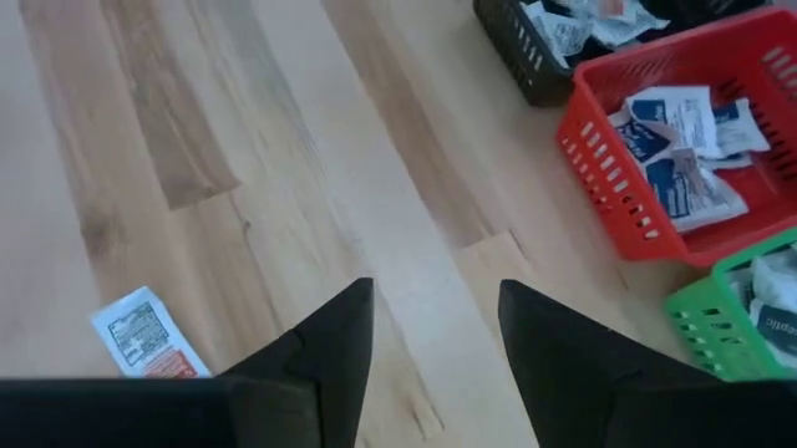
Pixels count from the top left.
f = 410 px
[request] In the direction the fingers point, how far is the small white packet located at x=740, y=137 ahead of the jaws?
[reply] 0.164 m
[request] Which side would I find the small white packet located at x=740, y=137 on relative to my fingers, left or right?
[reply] right
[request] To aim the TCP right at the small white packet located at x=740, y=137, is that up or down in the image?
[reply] up
